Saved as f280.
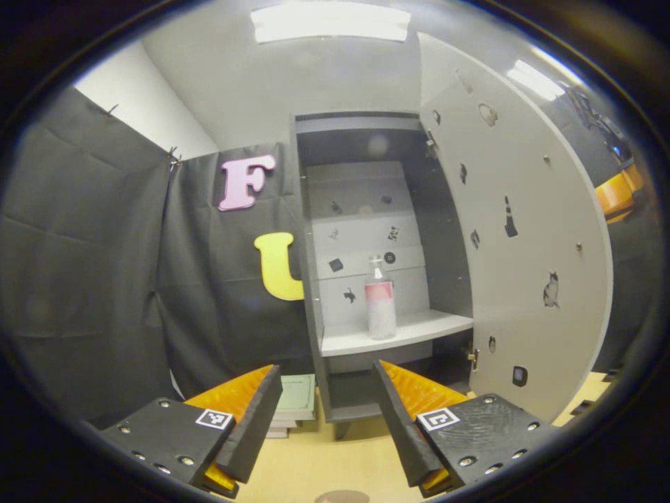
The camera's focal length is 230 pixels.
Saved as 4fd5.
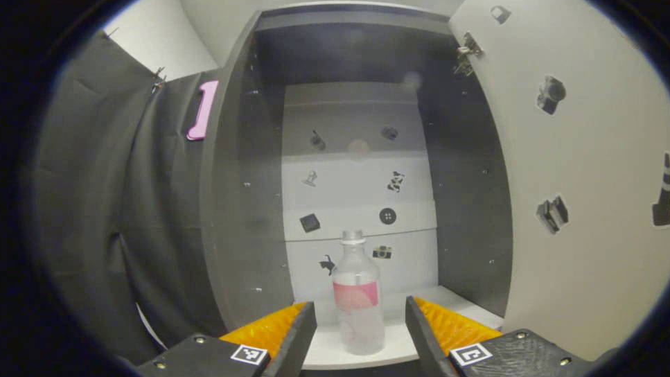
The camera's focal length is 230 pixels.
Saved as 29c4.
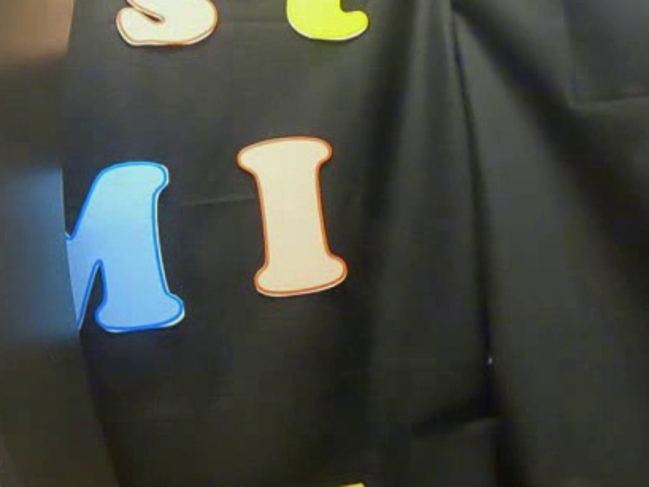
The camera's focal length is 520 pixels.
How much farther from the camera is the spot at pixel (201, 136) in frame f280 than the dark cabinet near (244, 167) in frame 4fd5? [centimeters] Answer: 164.3 cm
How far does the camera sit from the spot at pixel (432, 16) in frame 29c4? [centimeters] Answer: 95.3 cm
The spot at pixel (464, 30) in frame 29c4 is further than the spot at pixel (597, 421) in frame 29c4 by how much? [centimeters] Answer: 24.0 cm
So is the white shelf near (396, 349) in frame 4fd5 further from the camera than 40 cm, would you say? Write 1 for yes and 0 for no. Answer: 0
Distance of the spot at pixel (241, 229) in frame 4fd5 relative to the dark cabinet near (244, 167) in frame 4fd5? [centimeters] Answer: 9.7 cm
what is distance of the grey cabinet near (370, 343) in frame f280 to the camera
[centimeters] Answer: 44.0 cm
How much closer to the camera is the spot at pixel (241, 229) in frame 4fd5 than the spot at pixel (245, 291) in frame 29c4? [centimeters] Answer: 59.2 cm
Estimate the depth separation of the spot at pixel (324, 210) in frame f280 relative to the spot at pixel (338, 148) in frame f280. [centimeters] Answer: 11.5 cm
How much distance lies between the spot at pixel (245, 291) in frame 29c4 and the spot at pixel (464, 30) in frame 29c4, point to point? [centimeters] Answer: 70.6 cm
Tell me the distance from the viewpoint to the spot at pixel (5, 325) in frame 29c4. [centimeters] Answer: 36.4 cm
